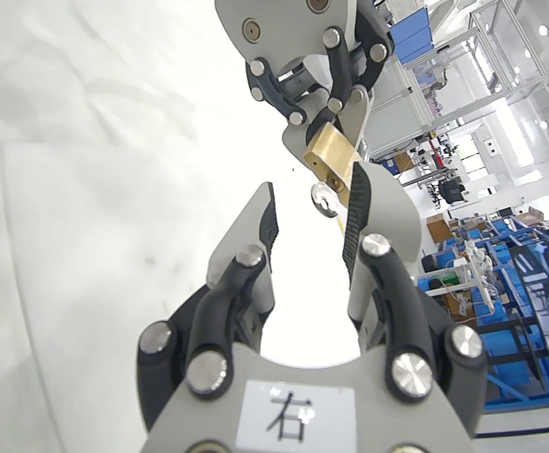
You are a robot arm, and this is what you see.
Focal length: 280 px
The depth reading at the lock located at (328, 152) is 14.0 centimetres.
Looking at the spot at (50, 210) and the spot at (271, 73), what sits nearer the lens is the spot at (271, 73).
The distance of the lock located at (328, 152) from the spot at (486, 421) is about 312.1 centimetres.
